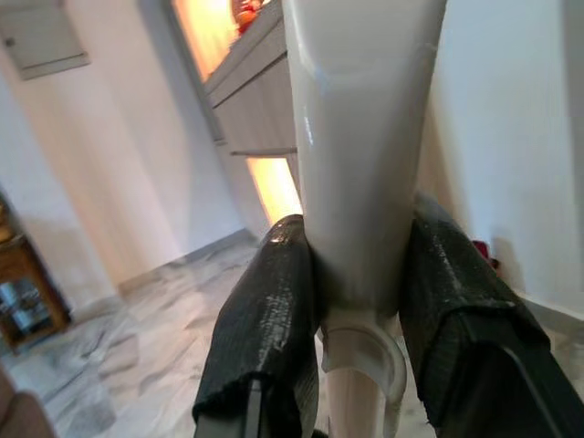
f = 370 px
Could you check which is nearer to the camera, pixel column 318, row 163 or pixel column 566, row 113?
Pixel column 318, row 163

Estimate the distance from the camera to pixel column 417, row 219.
Approximately 7.2 cm

Distance from pixel column 417, row 219 to pixel column 566, row 113?
Approximately 110.3 cm

Say the depth of pixel column 400, row 357.
Approximately 7.2 cm

How distant is pixel column 318, row 163 from pixel column 400, row 357?
Approximately 4.1 cm

What distance is pixel column 298, row 255 from the camera at?
Approximately 7.0 cm

